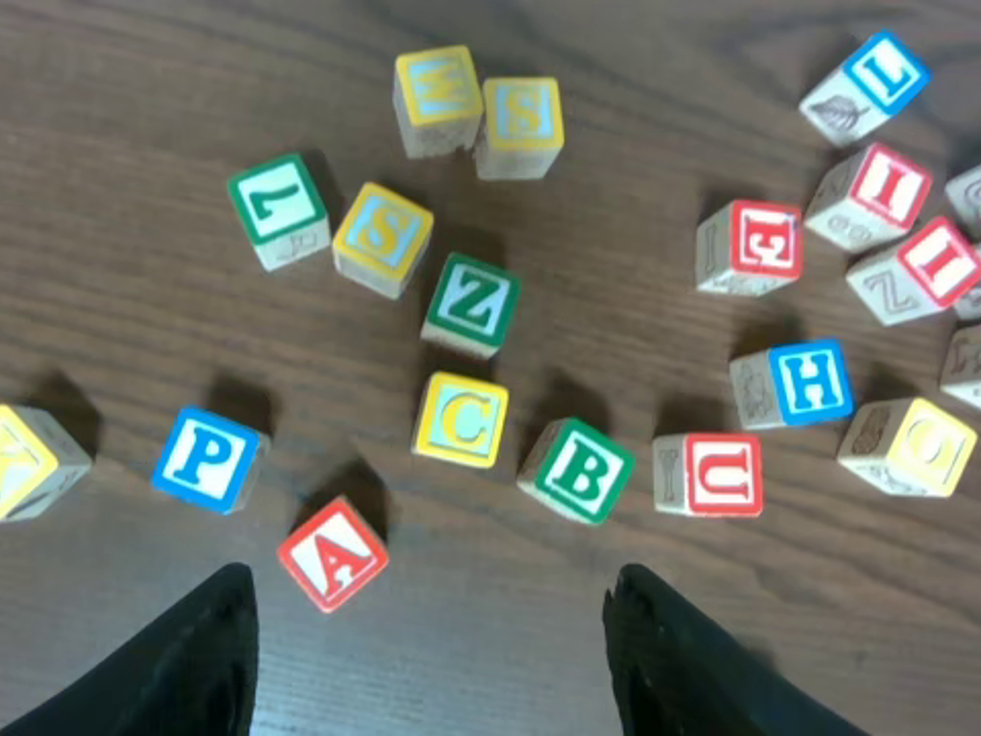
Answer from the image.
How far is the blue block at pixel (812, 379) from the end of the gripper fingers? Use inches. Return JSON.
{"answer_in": 9}
